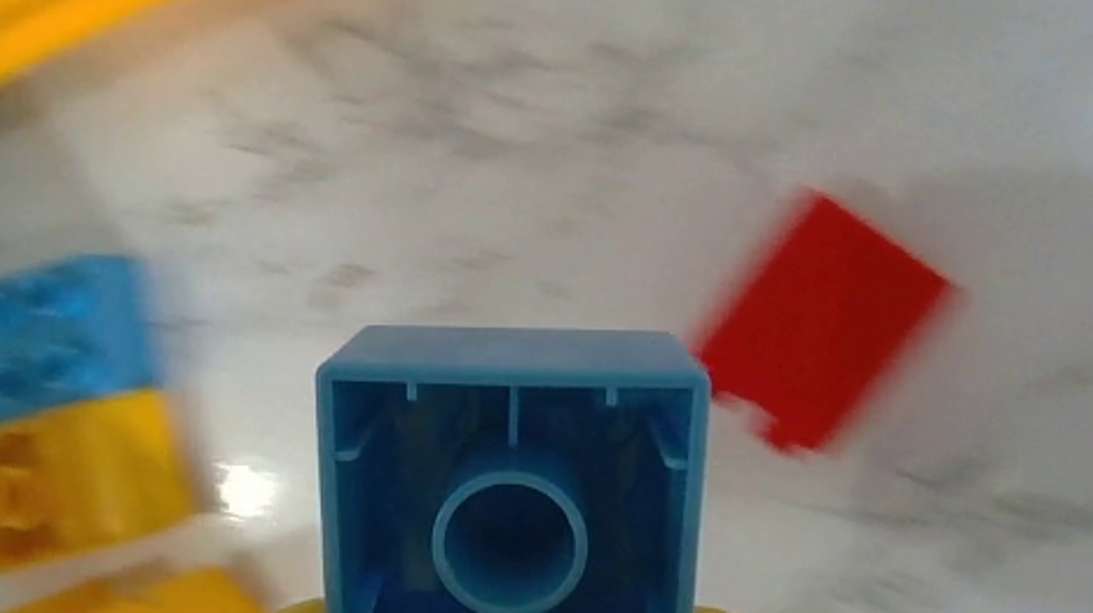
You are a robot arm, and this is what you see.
### To end up at the blue lego seen at (513, 471), should the red lego seen at (832, 307) be nudged left or right?
left

### To reach the yellow lego seen at (76, 478), does the red lego seen at (832, 307) need to go left or right, judging by the image?
left

### Compared with 2 cm, is the red lego seen at (832, 307) narrower? Yes or no?
no

### To get to the red lego seen at (832, 307), what vertical direction in the photo does the yellow lego seen at (76, 478) need to move in?
up

### camera-relative depth of the red lego seen at (832, 307) versus the blue lego seen at (513, 471): farther or closer?
farther

### In the image, should the blue lego seen at (513, 471) move up or down to reach the red lego seen at (832, 307)?
up

### Quick one: is the blue lego seen at (513, 471) farther from the lens than the yellow lego seen at (76, 478), or closer?
closer

